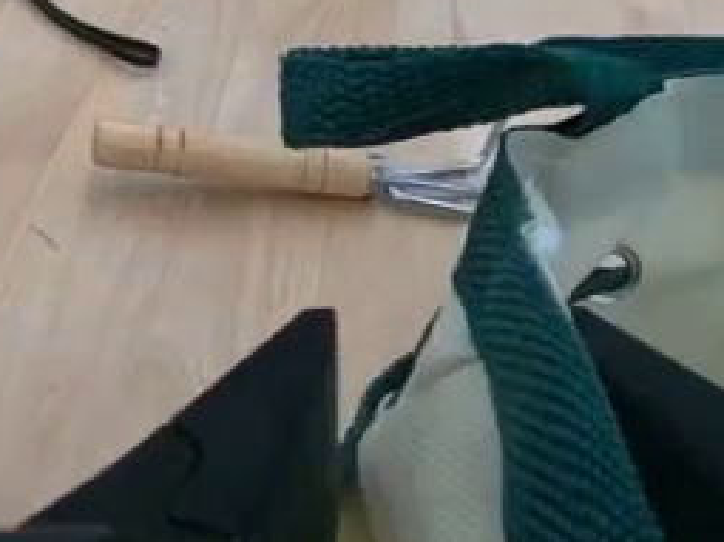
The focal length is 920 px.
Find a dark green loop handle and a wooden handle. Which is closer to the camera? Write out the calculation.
Dark green loop handle: at (364, 95), depth ≈ 11.5 cm
Wooden handle: at (132, 148), depth ≈ 29.4 cm
Depths: 11.5 < 29.4
Closer to the camera: dark green loop handle
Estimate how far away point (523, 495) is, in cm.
7.6
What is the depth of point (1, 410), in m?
0.230
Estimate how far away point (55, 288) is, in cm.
26.3
